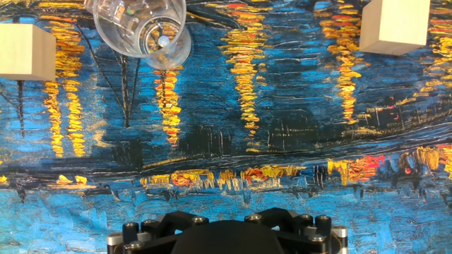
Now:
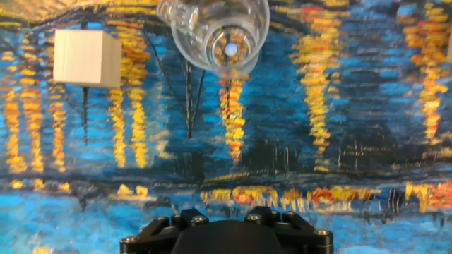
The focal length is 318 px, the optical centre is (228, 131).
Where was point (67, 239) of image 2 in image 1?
[7, 230]
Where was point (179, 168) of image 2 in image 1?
[117, 156]
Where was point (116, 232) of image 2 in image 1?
[57, 220]
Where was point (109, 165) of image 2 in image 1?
[47, 156]
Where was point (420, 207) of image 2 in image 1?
[342, 181]
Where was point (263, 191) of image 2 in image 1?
[200, 174]
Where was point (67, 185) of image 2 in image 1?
[4, 177]
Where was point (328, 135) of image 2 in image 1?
[257, 119]
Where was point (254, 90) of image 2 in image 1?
[188, 80]
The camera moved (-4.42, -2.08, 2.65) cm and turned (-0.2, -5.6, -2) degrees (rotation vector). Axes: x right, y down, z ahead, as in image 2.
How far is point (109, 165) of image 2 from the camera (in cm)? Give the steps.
Same point in image 1: (47, 156)
Lens distortion: small
Without the rotation = (47, 156) rotated by (0.2, 5.6, 2) degrees = (85, 148)
Disparity in x = 85 - 109 = -24 px
Pixels from centre = 85 - 228 = -143 px
Depth = (focal length · move right - pixels from centre · move ahead) / disparity = (318 · (-4.42) - (-143) · 2.65) / (-24) = (-1405.56 - (-378.95)) / (-24) = -1026.61 / (-24) = 42.8 cm
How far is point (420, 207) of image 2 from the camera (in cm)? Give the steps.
Same point in image 1: (342, 181)
Lens distortion: small
Without the rotation = (342, 181) rotated by (0.2, 5.6, 2) degrees = (376, 187)
Disparity in x = 376 - 420 = -44 px
Pixels from centre = 376 - 228 = 148 px
Depth = (focal length · move right - pixels from centre · move ahead) / disparity = (318 · (-4.42) - 148 · 2.65) / (-44) = (-1405.56 - 392.2) / (-44) = -1797.76 / (-44) = 40.9 cm
